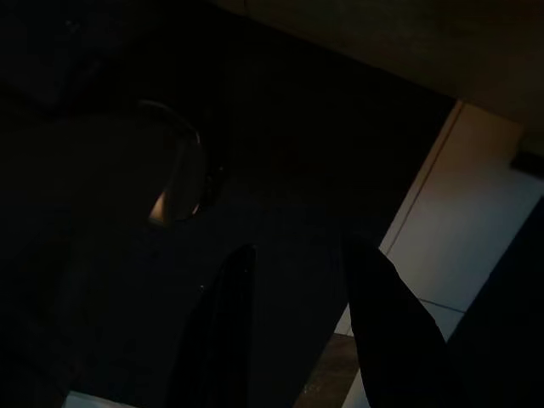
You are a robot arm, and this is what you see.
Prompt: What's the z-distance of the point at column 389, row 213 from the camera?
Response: Depth: 69.9 cm.

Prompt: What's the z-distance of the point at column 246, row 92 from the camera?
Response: Depth: 59.5 cm.

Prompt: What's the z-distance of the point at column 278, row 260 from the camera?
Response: Depth: 72.5 cm.

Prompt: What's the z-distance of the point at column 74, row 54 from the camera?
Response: Depth: 56.8 cm.

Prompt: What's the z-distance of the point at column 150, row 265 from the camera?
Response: Depth: 72.8 cm.

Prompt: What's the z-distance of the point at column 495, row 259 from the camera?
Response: Depth: 76.0 cm.

